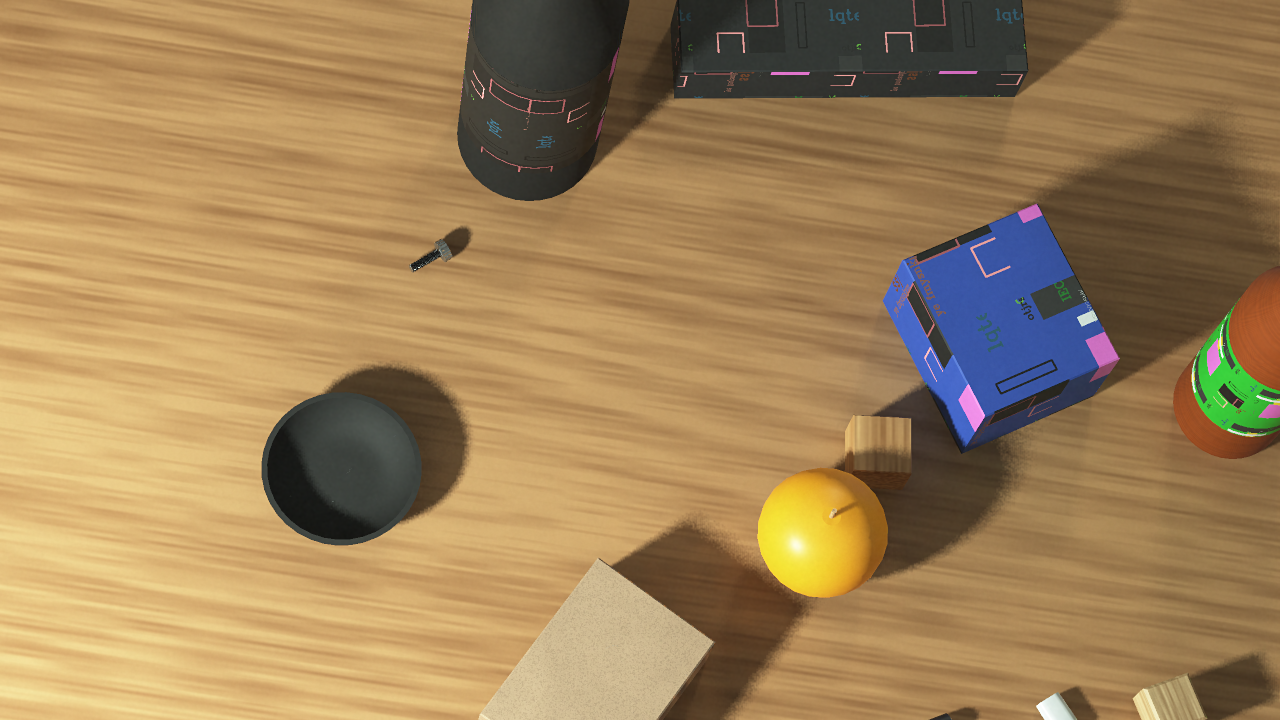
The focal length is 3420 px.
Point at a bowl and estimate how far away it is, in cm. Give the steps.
Position in the image: (341, 468)
Edge pixels: (286, 524), (396, 413)
Span in the image = √((396 − 286)² + (524 − 413)²) = 156 px
Physical span ≈ 8.0 cm
Distance = focal length × physical span / span in the image = 3420 × 8.0 / 156 = 175.4 cm
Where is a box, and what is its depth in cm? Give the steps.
Position in the image: (847, 48)
Edge pixels: (672, 49), (1026, 49)
Span in the image = 1026 − 672 = 354 px
Physical span ≈ 19.2 cm
Distance = focal length × physical span / span in the image = 3420 × 19.2 / 354 = 185.5 cm
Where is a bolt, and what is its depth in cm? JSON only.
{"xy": [432, 256], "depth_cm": 180.5}
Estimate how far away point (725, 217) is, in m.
1.837
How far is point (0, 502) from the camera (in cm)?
174.9
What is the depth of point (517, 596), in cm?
175.9
